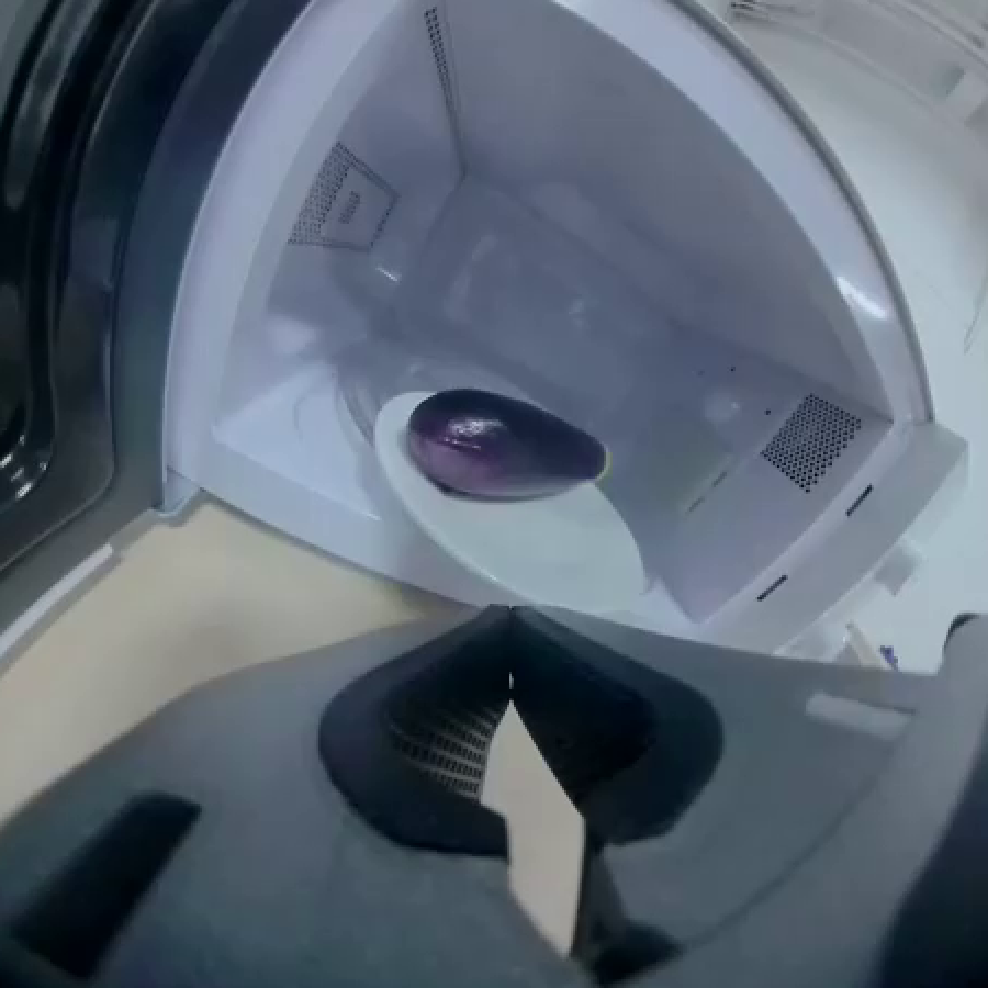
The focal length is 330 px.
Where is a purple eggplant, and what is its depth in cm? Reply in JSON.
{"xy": [503, 440], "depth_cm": 14.1}
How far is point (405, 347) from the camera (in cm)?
29.0
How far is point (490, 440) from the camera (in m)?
0.139
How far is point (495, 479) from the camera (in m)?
0.143
